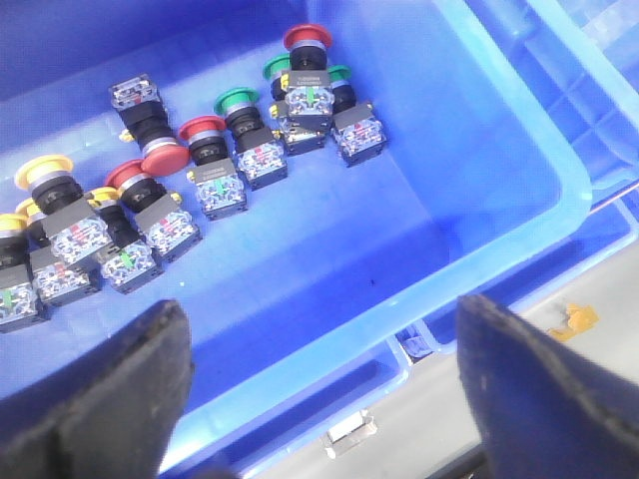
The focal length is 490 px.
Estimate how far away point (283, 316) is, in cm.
37.2
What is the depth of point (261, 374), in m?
0.21
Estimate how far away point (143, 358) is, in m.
0.08
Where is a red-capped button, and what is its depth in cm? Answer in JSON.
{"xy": [301, 32], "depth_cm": 38.2}
